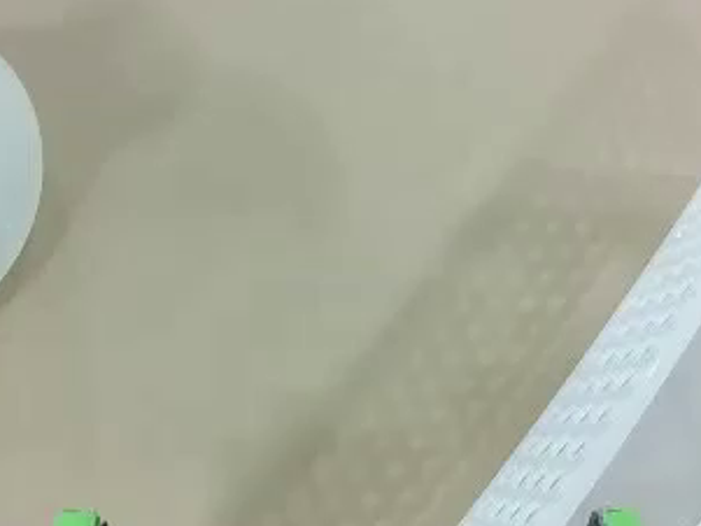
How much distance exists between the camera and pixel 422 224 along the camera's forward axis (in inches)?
11.01

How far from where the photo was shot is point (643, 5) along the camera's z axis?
1.035 ft

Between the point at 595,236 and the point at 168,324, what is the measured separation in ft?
0.494

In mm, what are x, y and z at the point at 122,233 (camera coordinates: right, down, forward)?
(-72, -9, 259)

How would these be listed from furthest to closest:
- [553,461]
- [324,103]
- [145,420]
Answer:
[324,103] > [145,420] > [553,461]

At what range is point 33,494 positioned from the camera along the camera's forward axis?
0.241 meters

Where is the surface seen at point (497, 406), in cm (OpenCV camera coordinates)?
(4.9, 4.7, 27.5)

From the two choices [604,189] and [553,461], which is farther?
[604,189]

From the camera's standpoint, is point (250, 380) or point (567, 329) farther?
point (567, 329)

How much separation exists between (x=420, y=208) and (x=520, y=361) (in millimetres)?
62

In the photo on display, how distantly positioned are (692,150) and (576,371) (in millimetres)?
102

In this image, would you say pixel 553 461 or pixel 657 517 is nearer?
pixel 553 461

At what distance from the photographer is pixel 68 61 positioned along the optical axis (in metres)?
0.264

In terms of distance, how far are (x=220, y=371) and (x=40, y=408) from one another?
2.27 inches

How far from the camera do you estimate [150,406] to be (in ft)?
0.829

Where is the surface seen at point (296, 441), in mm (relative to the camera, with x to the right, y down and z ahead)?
(-17, 56, 260)

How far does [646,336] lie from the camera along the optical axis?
237 mm

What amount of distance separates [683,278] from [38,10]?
227 millimetres

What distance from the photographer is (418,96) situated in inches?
11.30

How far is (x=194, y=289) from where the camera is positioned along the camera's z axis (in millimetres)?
261

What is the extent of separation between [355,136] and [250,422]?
0.100 metres

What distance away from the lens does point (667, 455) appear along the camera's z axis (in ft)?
0.938

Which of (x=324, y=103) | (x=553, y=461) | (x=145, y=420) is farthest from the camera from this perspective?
(x=324, y=103)
